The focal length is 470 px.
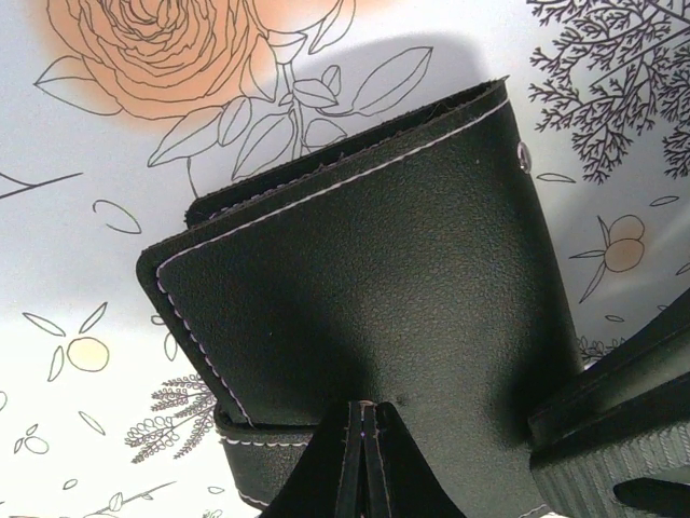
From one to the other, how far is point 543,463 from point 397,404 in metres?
0.033

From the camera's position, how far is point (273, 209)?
89 mm

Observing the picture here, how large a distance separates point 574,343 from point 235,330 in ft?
0.266

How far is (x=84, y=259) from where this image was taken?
4.04 inches

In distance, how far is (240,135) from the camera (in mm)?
99

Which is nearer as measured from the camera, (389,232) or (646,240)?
(389,232)

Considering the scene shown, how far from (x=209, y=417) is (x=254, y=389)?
2.8 centimetres

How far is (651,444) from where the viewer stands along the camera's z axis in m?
0.083

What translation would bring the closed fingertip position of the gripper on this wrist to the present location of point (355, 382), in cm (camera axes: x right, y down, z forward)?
(-0.2, -0.8, 0.5)

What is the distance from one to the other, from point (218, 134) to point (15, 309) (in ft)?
0.196

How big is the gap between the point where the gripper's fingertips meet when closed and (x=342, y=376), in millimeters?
11

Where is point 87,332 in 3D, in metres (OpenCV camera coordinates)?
(-0.059, 0.017, 0.108)

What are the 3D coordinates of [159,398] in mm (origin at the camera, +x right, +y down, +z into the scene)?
(-45, 34, 115)

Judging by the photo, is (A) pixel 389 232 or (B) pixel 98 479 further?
(B) pixel 98 479

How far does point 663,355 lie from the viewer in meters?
0.094

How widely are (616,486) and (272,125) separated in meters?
0.104

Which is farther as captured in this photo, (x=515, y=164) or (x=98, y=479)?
(x=98, y=479)

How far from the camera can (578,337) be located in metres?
0.123

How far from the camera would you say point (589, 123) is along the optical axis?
10.6 cm

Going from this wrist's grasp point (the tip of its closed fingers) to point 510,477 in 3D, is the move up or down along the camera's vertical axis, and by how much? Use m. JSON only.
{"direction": "down", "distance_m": 0.021}

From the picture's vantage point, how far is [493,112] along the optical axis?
0.094 metres

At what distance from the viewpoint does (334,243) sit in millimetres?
92

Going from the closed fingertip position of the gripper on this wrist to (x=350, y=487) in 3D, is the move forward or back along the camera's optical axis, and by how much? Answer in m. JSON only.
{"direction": "back", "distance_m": 0.029}

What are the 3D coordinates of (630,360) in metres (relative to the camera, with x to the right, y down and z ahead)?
(0.061, 0.022, 0.097)
